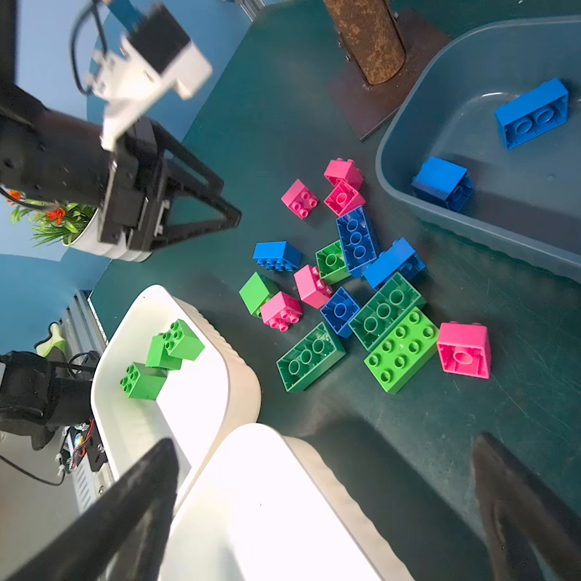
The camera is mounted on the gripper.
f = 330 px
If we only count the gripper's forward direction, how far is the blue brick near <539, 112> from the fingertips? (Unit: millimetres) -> 230 millimetres in the pointing direction.
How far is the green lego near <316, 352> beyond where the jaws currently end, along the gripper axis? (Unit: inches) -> Approx. 7.1 inches.
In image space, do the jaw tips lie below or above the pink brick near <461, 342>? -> In the picture, the jaw tips are below the pink brick near <461, 342>.
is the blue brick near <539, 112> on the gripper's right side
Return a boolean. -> True
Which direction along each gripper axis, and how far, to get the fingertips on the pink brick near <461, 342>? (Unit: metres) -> Measured from the fingertips in gripper coordinates, the pink brick near <461, 342> lies 0.105 metres to the right, 0.061 metres down and 0.121 metres forward.
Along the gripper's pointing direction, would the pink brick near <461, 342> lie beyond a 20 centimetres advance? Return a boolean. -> False
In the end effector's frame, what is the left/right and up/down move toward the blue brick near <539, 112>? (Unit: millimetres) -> Shift 186 millimetres to the right and 73 millimetres up.
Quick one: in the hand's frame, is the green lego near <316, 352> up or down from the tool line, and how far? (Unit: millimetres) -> The up/down move of the end effector in its own frame that lines it up with the green lego near <316, 352> is 119 millimetres down.
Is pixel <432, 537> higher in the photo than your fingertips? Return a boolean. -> False.
